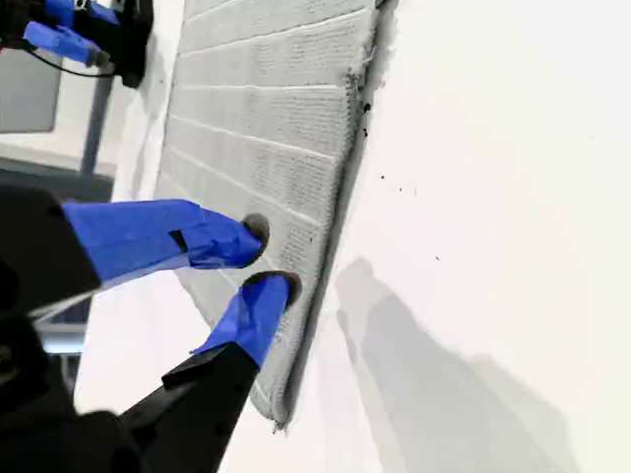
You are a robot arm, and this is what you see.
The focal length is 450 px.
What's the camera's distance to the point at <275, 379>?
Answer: It's 0.181 m away.
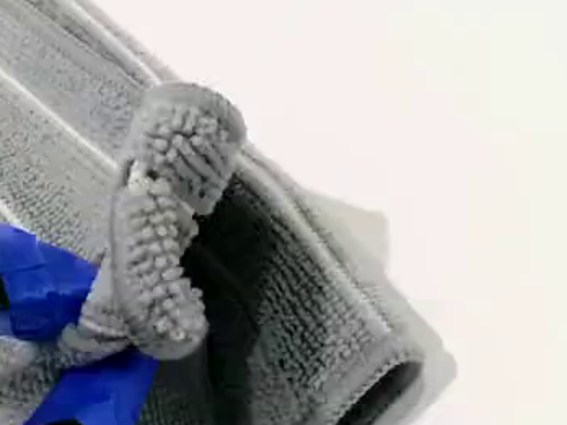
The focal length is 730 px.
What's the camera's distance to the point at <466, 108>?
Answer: It's 0.129 m away.
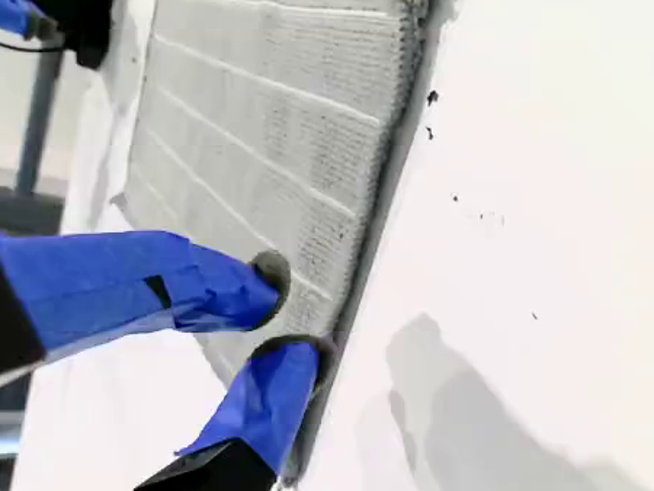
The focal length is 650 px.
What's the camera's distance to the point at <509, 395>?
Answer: It's 0.121 m away.
